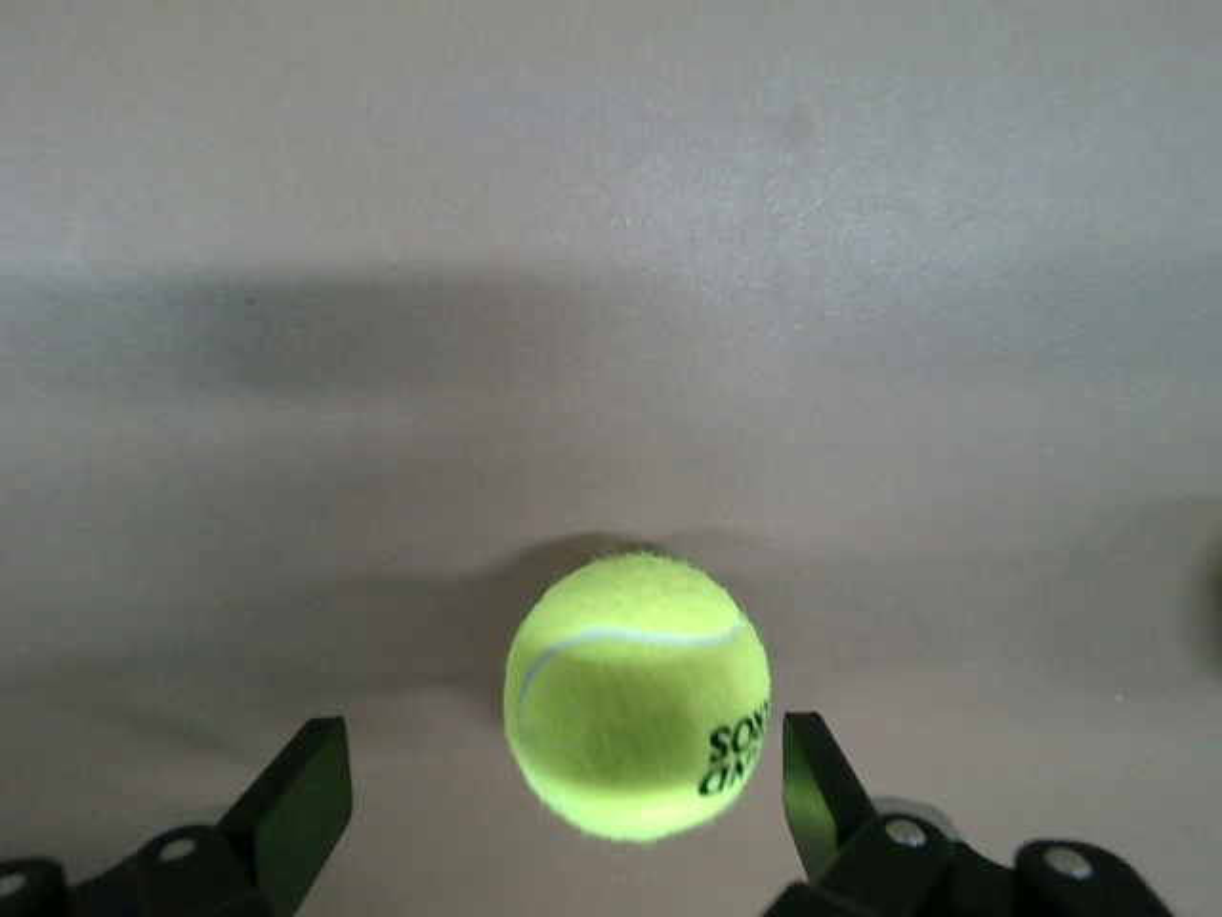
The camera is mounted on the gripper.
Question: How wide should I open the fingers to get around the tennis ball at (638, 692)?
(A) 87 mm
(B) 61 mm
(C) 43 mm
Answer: B

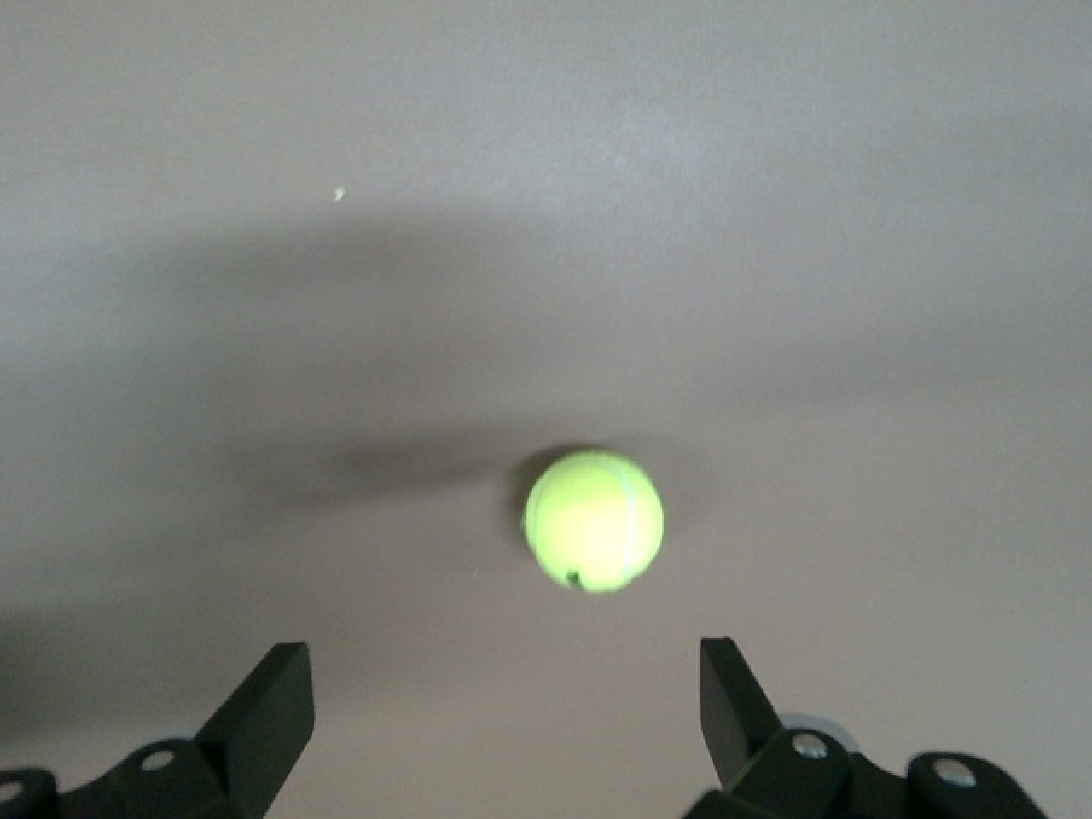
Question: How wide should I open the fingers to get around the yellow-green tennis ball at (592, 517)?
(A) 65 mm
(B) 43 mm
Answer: A

